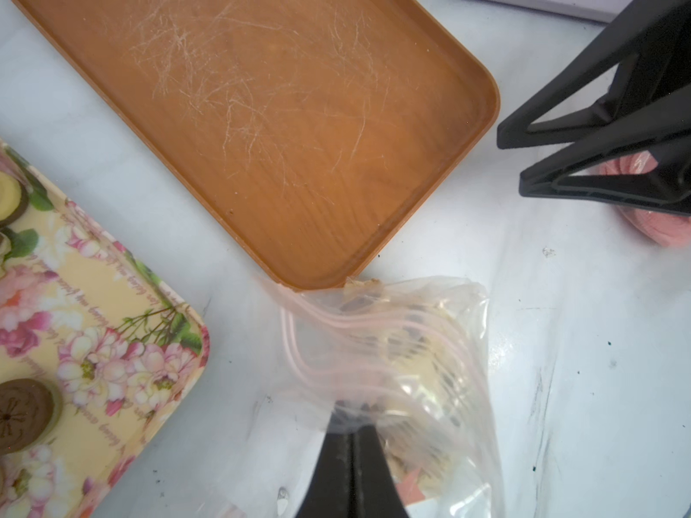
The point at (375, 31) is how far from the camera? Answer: About 8.8 inches.
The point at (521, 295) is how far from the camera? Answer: About 7.9 inches.
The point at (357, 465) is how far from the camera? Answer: About 2.7 inches.
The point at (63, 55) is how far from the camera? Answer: About 7.2 inches.
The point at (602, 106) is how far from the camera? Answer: About 5.6 inches.
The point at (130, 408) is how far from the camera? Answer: About 6.1 inches.
